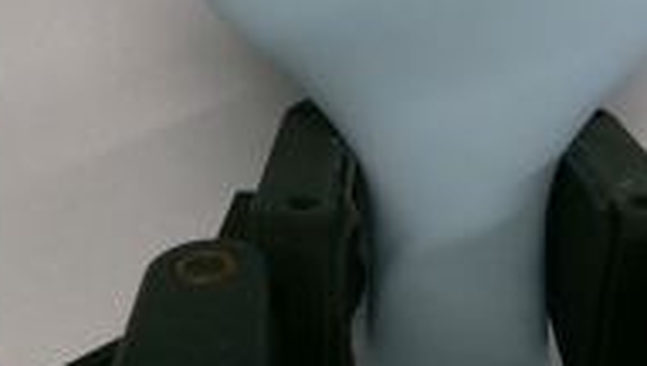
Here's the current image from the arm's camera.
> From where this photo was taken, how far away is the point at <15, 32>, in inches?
4.6
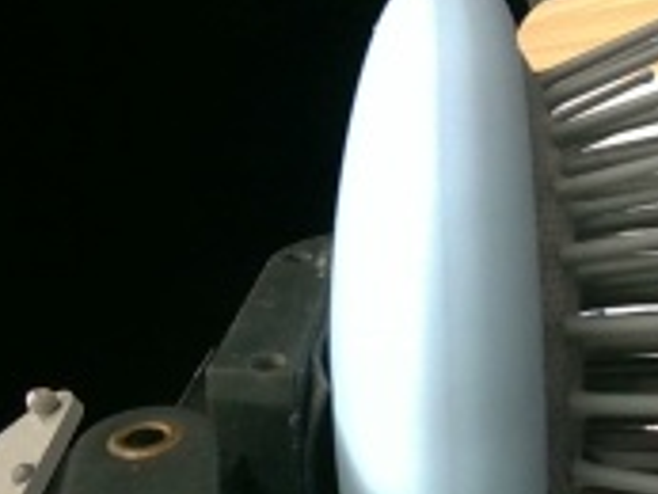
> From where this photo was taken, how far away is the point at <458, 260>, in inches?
2.6
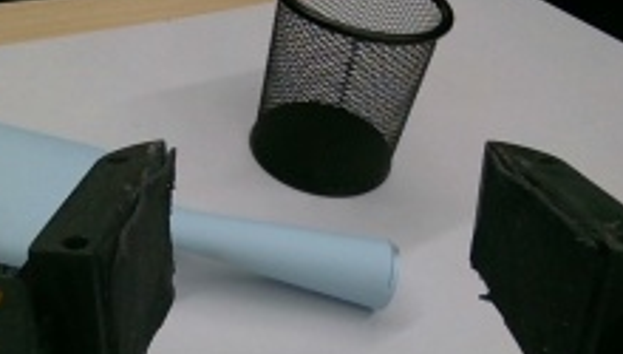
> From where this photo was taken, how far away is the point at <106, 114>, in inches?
13.7
